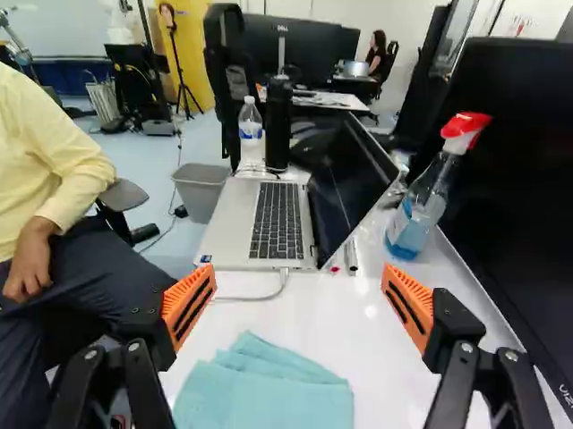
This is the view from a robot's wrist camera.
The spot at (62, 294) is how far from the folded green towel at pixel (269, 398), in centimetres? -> 57.0 centimetres
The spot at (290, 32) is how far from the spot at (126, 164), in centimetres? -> 192.1 centimetres
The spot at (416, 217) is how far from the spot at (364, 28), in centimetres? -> 466.5 centimetres
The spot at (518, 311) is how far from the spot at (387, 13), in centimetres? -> 485.6 centimetres
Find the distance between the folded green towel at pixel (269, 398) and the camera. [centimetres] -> I'd say 23.8 centimetres.
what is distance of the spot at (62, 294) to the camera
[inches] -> I'd say 19.1 inches.
